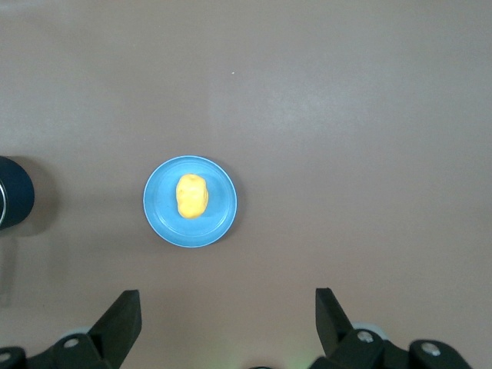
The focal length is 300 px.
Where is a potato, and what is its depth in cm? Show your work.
Pixel: (192, 196)
Opposite edges: (192, 174), (192, 218)
Apparent size = 218 - 174 = 44 px
Actual size: about 9.1 cm
Depth = focal length * actual size / apparent size = 300 * 9.1 / 44 = 62.0 cm
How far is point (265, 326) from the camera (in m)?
0.70
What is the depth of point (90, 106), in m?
0.63
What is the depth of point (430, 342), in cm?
9.8
